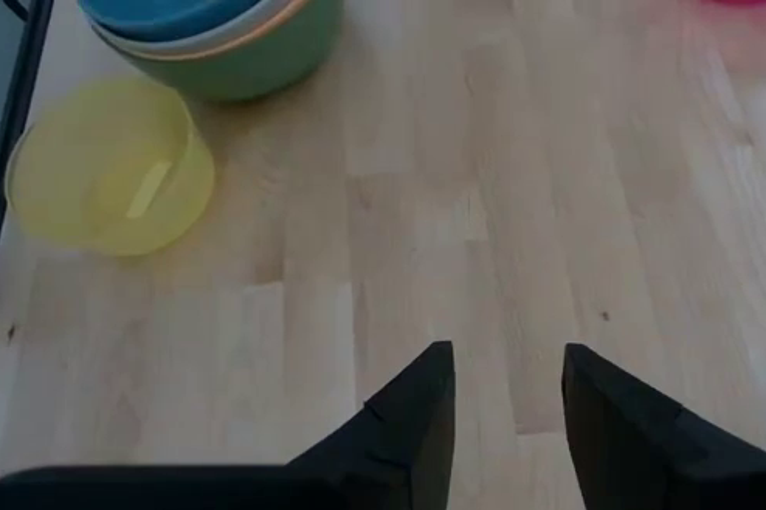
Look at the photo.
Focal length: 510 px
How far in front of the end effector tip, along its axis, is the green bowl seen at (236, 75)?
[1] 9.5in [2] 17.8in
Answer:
1
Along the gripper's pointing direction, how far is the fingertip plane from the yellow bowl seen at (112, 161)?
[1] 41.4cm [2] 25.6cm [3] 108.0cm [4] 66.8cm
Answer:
2
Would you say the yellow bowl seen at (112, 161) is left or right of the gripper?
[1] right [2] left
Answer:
2
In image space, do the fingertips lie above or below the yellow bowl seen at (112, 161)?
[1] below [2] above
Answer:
1
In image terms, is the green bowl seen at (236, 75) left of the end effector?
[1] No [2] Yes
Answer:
2
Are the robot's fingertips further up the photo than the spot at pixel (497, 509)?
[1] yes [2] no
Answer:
1
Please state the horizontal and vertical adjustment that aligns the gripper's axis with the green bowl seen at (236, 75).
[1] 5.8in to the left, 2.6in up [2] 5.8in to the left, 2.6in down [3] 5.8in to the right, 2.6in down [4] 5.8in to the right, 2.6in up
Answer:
1
